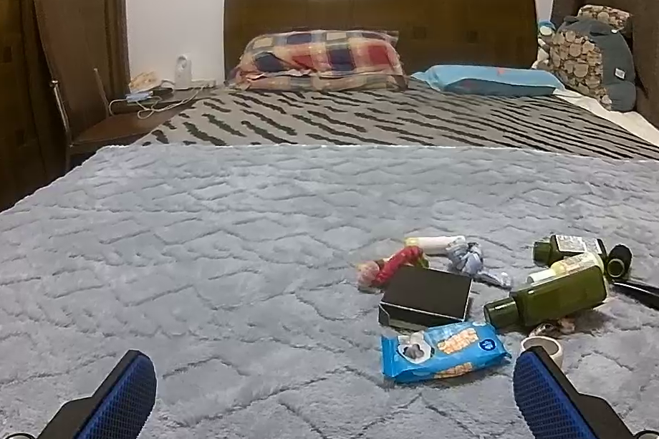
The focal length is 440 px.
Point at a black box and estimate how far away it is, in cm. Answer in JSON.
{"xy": [427, 298], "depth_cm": 36.4}
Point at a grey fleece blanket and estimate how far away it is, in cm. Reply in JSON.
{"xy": [208, 269], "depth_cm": 43.6}
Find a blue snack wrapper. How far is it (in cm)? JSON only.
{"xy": [441, 351], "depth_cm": 30.6}
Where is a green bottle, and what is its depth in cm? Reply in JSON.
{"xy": [549, 301], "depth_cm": 32.5}
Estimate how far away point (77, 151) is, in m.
1.396
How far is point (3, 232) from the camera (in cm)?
48.8
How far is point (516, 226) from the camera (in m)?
0.526
